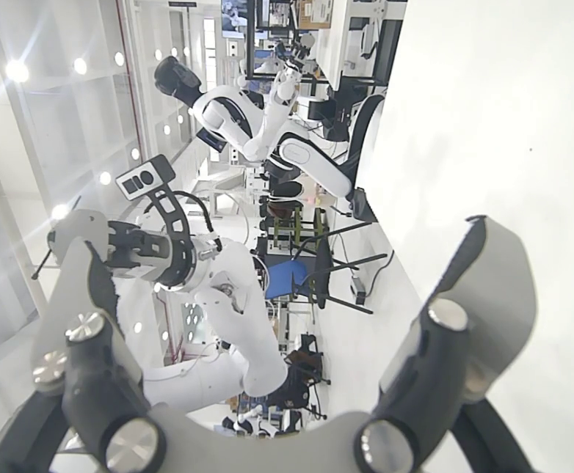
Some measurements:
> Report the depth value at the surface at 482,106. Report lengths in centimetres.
Maybe 28.8 centimetres.
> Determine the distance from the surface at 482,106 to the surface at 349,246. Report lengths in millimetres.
Estimated: 3331 millimetres.
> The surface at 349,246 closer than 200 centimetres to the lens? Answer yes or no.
No
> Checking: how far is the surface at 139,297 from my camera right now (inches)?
219.1 inches or so.
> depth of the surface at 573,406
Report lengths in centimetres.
Estimated at 20.1 centimetres.
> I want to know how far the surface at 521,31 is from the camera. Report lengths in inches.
Somewhere near 9.6 inches.
